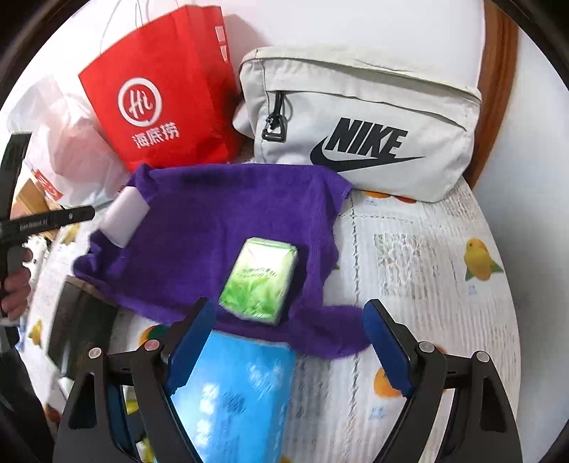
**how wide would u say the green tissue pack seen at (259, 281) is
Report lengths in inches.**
2.3 in

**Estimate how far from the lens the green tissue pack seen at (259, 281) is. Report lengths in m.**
0.192 m

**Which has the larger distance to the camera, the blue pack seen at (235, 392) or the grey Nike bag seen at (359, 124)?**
The grey Nike bag

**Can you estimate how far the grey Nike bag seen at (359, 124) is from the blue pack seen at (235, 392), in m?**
0.271 m

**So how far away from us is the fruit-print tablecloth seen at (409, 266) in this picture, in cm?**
21.5 cm

